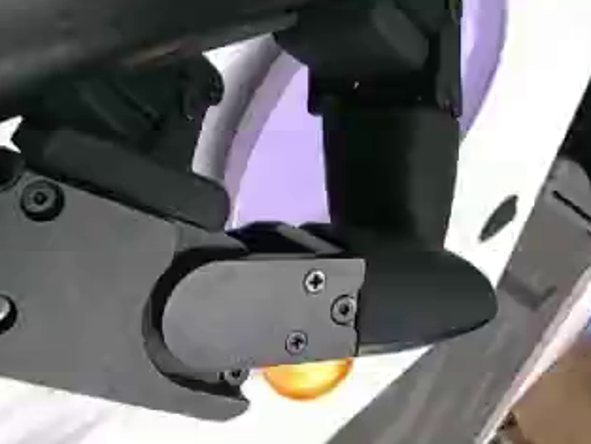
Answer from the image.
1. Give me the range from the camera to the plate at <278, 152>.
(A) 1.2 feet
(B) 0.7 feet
A
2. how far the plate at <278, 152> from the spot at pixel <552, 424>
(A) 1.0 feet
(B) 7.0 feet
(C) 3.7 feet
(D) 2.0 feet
C
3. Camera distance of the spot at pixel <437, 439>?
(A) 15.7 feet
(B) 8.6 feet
A
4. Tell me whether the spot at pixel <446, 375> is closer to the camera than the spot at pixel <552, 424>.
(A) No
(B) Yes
A
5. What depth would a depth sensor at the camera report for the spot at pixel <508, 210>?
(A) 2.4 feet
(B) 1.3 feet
A
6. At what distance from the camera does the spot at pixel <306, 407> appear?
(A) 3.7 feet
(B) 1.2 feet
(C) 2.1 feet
C
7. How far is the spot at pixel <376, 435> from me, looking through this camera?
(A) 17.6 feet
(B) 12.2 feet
B
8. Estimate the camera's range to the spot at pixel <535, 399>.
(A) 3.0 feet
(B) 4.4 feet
B
